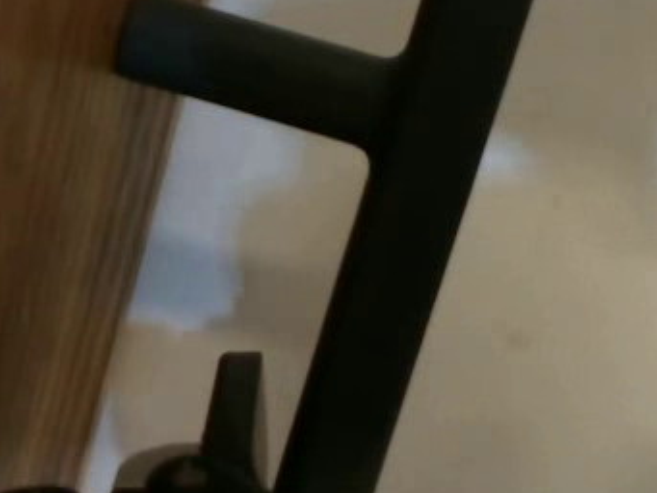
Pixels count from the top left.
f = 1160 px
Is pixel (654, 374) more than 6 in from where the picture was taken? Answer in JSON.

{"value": true}

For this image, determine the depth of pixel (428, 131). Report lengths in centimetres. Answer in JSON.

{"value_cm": 15.5}

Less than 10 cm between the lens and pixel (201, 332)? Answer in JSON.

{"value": false}

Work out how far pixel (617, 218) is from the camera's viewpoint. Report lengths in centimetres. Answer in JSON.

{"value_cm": 23.1}

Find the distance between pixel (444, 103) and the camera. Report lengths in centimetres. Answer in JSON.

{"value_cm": 15.4}

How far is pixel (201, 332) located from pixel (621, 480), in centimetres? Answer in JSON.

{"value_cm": 9.1}

